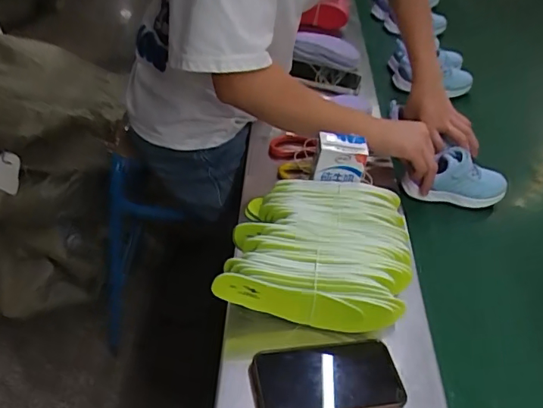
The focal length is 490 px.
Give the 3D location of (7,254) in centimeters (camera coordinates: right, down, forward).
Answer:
(-72.9, 13.9, 132.2)

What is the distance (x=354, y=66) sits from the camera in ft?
3.710

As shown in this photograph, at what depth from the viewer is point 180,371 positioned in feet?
4.307

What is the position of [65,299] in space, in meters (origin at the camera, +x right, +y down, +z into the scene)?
(-0.559, 0.258, 1.304)

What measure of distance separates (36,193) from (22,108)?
0.216m

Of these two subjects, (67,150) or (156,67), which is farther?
(67,150)

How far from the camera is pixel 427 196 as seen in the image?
81.0cm

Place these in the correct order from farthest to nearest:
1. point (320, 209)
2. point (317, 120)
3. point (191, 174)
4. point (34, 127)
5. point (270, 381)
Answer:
point (34, 127) → point (191, 174) → point (317, 120) → point (320, 209) → point (270, 381)

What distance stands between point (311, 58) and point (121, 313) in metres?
0.830

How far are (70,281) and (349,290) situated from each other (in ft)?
3.302

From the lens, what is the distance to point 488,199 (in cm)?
81.3

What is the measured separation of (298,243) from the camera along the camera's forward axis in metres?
0.560

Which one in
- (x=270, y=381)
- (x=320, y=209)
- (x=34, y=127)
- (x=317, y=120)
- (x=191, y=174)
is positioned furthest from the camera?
(x=34, y=127)

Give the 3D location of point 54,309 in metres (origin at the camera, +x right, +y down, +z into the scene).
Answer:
(-0.588, 0.284, 1.298)

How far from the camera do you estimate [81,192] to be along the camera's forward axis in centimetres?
127.4

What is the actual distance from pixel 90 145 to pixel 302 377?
958mm

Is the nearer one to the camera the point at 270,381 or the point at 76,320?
the point at 270,381

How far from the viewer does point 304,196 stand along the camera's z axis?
0.641 meters

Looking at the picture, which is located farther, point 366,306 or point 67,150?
point 67,150

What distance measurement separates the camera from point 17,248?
1.321m

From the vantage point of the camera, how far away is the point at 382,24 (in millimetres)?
1390

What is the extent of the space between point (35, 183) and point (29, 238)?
15.6 centimetres

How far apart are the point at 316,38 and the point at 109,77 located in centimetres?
69.4
